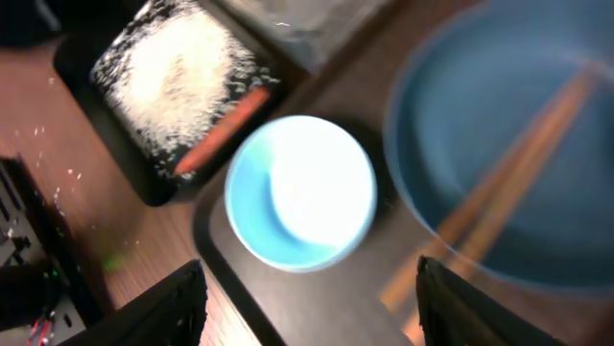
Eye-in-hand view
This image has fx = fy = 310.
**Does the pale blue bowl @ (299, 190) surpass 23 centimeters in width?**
no

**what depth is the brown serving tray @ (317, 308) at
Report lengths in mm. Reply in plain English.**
From the lens, the brown serving tray @ (317, 308) is about 268 millimeters away.

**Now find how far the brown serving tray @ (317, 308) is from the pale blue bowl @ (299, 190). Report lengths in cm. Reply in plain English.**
The straight-line distance between the pale blue bowl @ (299, 190) and the brown serving tray @ (317, 308) is 10.3 centimeters.

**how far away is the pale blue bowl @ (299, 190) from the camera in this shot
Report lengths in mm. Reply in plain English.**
Relative to the camera, the pale blue bowl @ (299, 190) sits at a depth of 290 millimeters.

